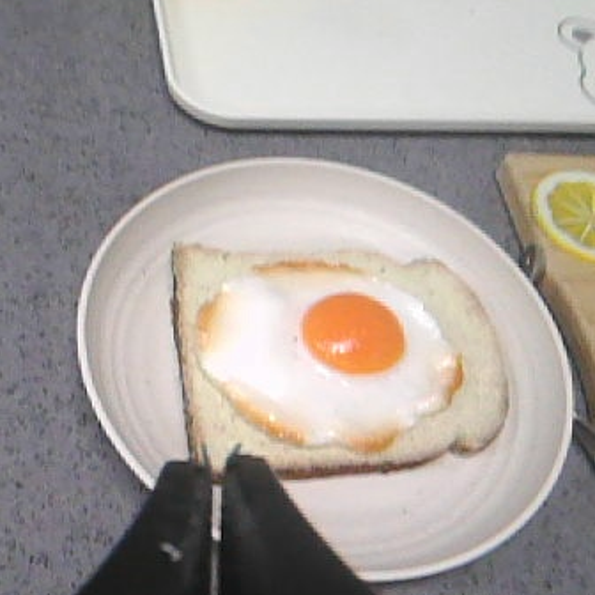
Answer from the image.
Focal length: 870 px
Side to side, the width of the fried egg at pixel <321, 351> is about 10.6 cm.
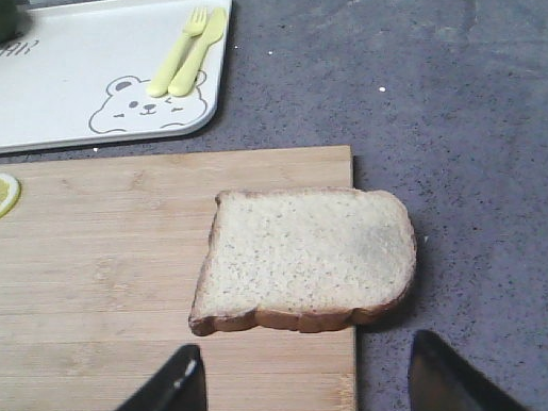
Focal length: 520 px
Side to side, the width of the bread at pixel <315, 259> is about 13.6 cm.
